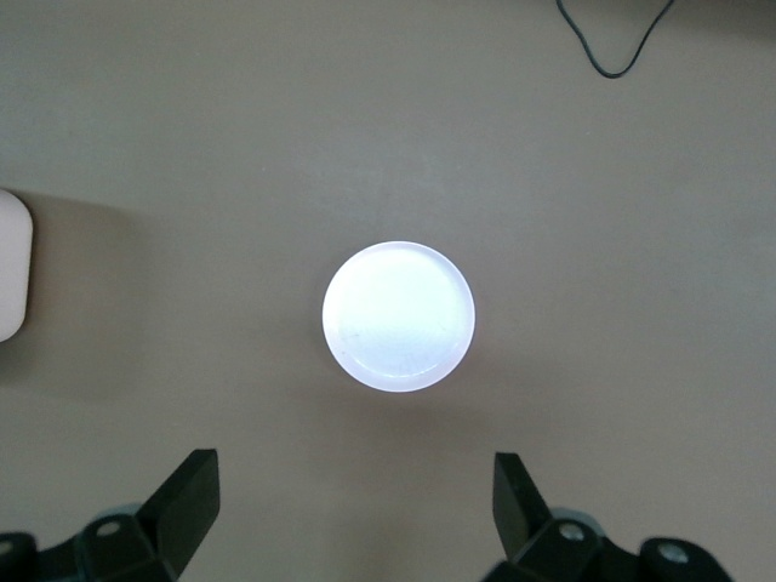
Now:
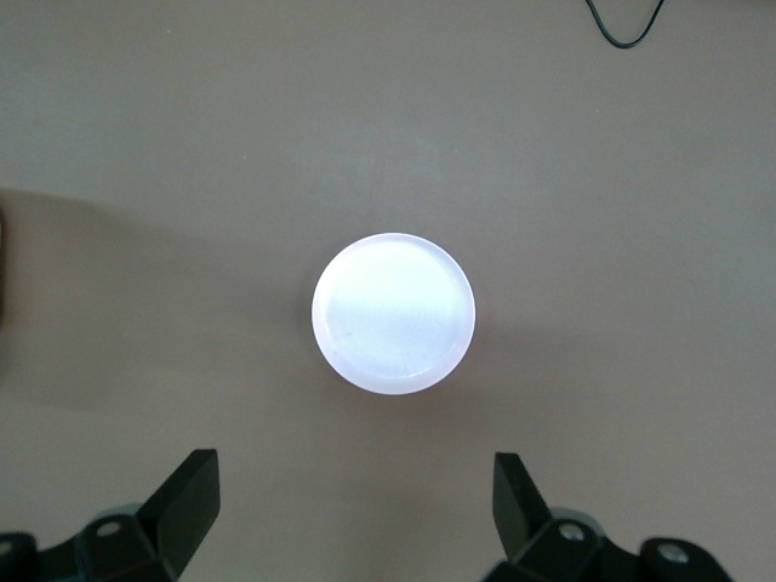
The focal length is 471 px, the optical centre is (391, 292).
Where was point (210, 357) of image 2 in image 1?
[224, 355]
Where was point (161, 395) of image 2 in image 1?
[177, 391]
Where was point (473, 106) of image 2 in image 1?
[475, 126]
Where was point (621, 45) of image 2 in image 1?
[609, 75]
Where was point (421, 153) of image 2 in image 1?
[426, 168]
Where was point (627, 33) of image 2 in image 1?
[615, 64]
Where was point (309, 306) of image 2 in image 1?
[320, 308]
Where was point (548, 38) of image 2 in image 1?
[544, 66]
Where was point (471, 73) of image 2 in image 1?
[473, 96]
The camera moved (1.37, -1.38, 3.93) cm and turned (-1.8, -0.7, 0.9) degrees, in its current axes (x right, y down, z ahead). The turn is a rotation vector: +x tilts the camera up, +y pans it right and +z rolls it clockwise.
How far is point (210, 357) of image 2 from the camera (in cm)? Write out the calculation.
Match in image 1: (224, 355)
Lens distortion: small
Corrected for the turn = (224, 355) rotated by (1.8, 0.7, -0.9) degrees = (232, 342)
Shift in x = 232 - 210 = 22 px
Pixels from centre = 232 - 391 = -159 px
Depth = (focal length × move right - pixels from centre × move ahead) / shift = (471 × 1.37 - (-159) × 3.93) / 22 = (645.27 - (-624.87)) / 22 = 1270.14 / 22 = 57.7 cm
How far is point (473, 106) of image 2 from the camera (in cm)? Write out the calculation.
Match in image 1: (475, 126)
Lens distortion: small
Corrected for the turn = (475, 126) rotated by (1.8, 0.7, -0.9) degrees = (479, 107)
Shift in x = 479 - 473 = 6 px, too small to triangulate
Depth by eye ≈ 52.6 cm
